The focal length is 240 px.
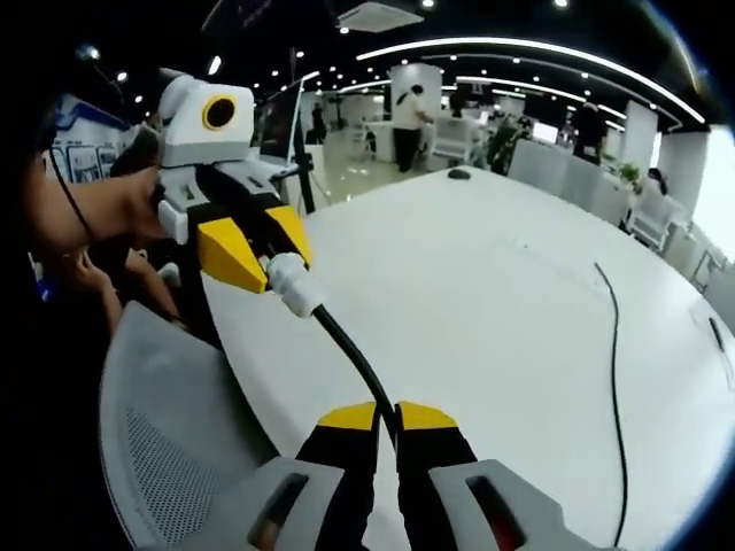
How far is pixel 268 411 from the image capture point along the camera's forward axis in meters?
0.242

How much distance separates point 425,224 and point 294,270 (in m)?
0.504

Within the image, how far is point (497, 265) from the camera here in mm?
437

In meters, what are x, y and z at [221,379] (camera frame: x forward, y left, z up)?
(0.273, 0.222, -0.133)

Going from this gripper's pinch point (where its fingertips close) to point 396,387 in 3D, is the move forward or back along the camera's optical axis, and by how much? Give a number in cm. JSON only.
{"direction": "forward", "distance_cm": 14.3}

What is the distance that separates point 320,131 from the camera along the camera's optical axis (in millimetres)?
4464

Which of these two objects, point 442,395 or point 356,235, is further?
point 356,235

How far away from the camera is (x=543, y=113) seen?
2021 mm

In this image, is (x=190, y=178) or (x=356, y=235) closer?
(x=190, y=178)

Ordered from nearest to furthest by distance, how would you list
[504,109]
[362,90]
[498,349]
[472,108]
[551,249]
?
[498,349], [551,249], [472,108], [504,109], [362,90]

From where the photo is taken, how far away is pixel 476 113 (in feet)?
8.448

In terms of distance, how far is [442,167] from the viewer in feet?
9.466

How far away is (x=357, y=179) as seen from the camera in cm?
323.4

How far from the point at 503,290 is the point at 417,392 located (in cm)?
23.8

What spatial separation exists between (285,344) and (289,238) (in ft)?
0.776

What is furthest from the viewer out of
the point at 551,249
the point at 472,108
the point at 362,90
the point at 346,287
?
the point at 362,90

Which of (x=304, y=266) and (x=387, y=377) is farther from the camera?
(x=387, y=377)

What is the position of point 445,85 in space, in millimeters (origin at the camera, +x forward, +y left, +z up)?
(4044, -1538, 4604)

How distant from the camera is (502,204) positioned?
678mm

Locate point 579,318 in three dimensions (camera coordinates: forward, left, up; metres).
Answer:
(0.318, -0.354, -0.059)

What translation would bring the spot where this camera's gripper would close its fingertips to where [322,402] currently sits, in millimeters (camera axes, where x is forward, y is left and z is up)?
(130, 69, -75)

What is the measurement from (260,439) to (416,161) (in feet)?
12.720

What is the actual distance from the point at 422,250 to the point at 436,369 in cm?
26.4

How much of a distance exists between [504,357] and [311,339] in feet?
0.877

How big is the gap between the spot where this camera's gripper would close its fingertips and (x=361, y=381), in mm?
162

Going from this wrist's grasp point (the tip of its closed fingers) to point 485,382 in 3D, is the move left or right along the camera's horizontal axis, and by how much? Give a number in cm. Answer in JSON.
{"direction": "right", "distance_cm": 12.7}

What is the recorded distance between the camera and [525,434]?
0.201 m
